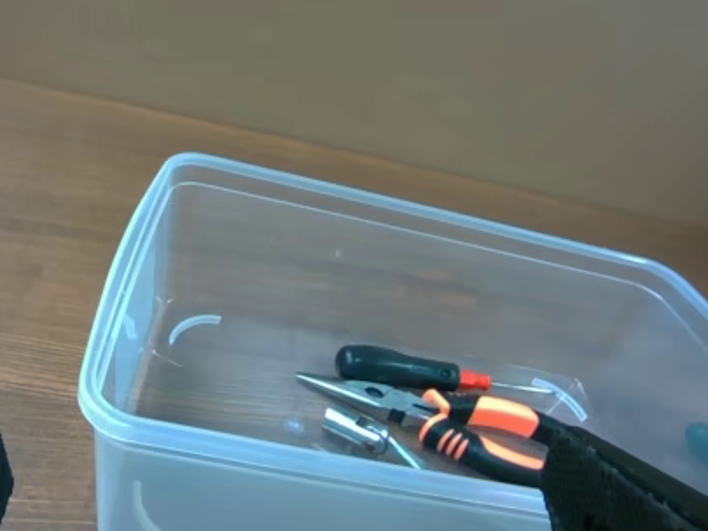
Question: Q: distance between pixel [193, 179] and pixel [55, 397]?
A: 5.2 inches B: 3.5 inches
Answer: A

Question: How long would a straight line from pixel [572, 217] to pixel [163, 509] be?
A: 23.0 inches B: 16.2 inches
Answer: A

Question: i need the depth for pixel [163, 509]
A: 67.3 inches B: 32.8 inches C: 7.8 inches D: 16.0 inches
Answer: C

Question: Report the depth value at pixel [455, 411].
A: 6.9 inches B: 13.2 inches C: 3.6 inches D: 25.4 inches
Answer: B

